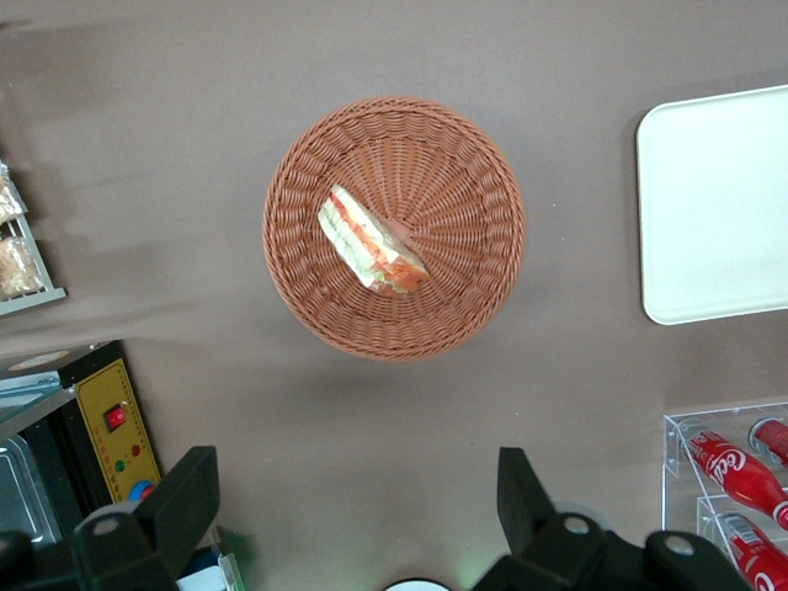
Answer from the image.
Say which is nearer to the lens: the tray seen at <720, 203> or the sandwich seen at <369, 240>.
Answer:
sandwich
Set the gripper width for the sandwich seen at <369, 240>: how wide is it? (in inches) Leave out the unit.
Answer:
2.1
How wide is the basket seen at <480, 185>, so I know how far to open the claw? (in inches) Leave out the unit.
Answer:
11.4
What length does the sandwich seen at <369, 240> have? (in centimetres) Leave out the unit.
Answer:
14.2
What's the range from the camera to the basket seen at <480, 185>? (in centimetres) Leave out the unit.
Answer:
55.3
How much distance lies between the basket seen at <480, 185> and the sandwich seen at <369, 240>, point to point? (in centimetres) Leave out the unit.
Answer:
15.9
